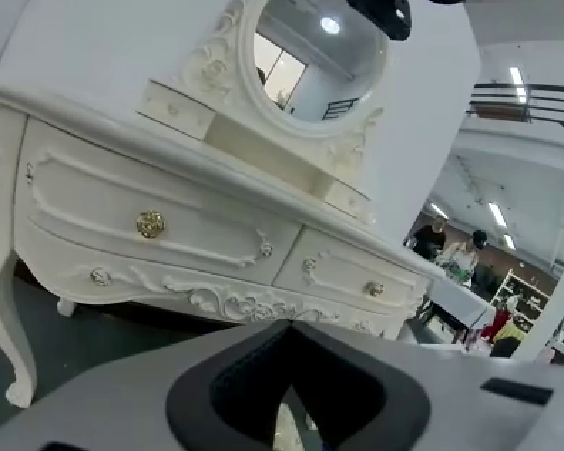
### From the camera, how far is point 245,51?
I'd say 48.5 cm.

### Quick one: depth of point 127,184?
Point 127,184 sits about 20.1 cm away.

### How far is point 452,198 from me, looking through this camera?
That's 430.5 cm.

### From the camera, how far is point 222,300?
Its depth is about 31.9 cm.

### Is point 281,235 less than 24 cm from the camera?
Nope.

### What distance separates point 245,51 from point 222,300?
Best guess: 61.1 cm.

